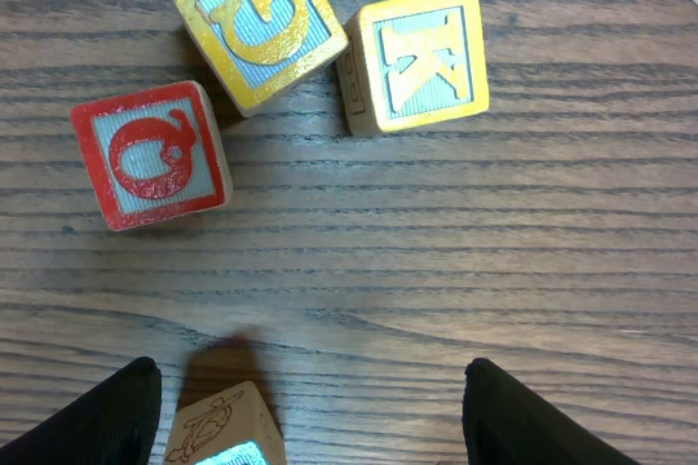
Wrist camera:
Ranked by vertical place in the image, with rank 1 nearest the top edge, which of the pale block at pixel column 222, row 433 or the yellow cube at pixel column 412, row 62 has the higher-numbered rank?
The pale block
Packing a shelf left to right in the order shown in the photo, does the wooden block at pixel column 148, row 131 go in after or before the yellow cube at pixel column 412, row 62?
Before
If a crop box centered on the yellow cube at pixel column 412, row 62 were slid until it was centered on the pale block at pixel column 222, row 433, would it slide right or left?
Left
